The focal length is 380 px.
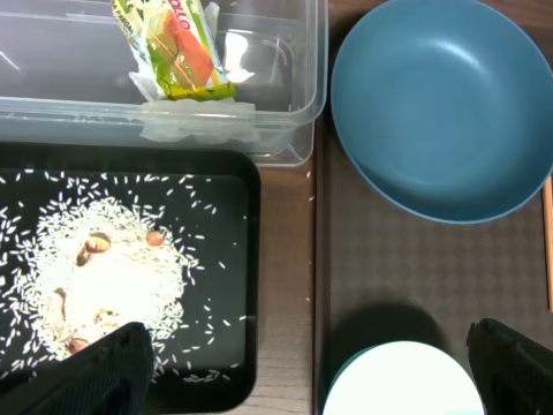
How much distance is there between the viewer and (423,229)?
323 mm

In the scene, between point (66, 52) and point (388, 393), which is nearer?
point (388, 393)

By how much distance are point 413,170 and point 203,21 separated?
21.0 centimetres

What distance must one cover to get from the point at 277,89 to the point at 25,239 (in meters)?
0.238

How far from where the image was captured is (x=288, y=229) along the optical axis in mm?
321

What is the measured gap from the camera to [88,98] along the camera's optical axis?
13.04 inches

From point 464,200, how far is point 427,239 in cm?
4.7

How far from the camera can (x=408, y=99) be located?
0.342 m

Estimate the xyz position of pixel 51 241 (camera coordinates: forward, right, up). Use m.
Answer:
(0.309, -0.176, -0.027)

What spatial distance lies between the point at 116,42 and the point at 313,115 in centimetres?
21.3

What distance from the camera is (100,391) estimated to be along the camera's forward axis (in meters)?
0.076

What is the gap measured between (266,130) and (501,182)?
213 mm

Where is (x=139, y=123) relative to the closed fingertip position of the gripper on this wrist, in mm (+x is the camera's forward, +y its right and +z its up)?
(160, -97, 89)

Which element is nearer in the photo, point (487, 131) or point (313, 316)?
point (313, 316)

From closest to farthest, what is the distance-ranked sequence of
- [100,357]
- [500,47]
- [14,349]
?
[100,357] < [14,349] < [500,47]

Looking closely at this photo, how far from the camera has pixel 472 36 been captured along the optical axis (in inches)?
12.81

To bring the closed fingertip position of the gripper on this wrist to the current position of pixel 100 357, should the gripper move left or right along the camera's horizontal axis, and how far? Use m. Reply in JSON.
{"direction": "left", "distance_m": 0.042}

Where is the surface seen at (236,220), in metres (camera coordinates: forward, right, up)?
(0.319, -0.033, -0.011)

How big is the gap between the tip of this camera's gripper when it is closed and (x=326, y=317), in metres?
0.223

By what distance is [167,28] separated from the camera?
26.0 cm

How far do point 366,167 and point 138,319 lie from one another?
0.224m

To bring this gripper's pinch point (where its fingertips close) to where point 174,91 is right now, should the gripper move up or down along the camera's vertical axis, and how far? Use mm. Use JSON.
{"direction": "up", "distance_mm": 118}

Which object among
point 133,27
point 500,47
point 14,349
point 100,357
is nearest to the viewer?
point 100,357

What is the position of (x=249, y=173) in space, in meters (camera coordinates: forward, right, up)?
(0.312, -0.022, 0.028)

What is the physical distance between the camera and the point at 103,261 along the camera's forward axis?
12.09 inches

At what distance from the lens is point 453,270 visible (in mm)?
318

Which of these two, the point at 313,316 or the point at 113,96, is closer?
the point at 313,316
